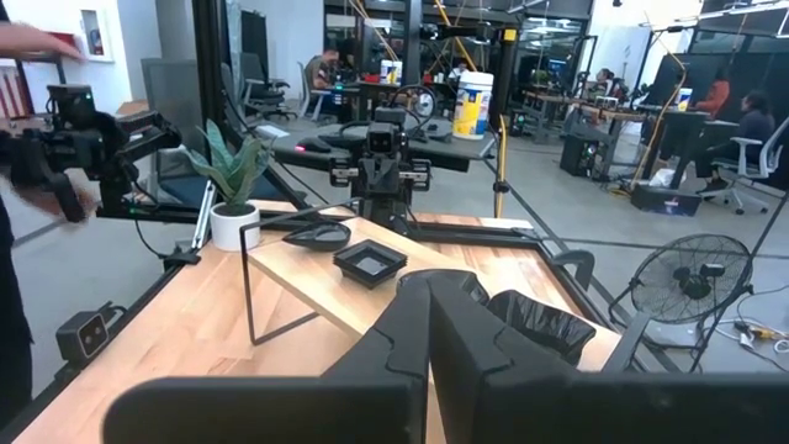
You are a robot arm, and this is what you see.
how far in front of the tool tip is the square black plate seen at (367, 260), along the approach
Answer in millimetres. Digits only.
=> 320
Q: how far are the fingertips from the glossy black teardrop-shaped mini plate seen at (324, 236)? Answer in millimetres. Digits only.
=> 410
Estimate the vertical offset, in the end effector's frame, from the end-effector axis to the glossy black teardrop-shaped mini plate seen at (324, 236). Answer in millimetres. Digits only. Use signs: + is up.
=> -136
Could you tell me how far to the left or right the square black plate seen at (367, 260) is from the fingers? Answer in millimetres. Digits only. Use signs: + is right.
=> -38
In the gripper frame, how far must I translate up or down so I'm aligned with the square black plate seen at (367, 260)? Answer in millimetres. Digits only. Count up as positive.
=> -144
